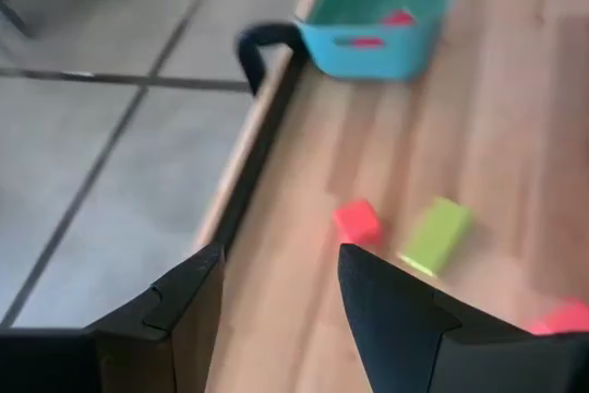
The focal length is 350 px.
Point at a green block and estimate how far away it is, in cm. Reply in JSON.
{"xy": [443, 224], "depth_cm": 27.8}
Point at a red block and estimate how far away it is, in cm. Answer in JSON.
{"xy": [356, 217], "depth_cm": 28.9}
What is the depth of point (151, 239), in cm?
145.5
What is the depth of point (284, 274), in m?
0.32
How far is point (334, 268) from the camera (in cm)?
30.4
